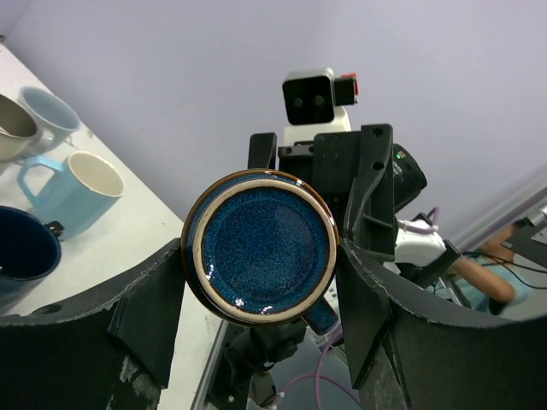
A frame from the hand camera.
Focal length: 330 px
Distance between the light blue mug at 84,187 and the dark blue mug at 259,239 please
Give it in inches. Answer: It comes to 14.4 inches.
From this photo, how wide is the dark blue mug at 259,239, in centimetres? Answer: About 6.1 centimetres.
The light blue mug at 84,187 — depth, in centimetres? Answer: 41.0 centimetres or so.
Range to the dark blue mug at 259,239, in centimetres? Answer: Around 13.2 centimetres.
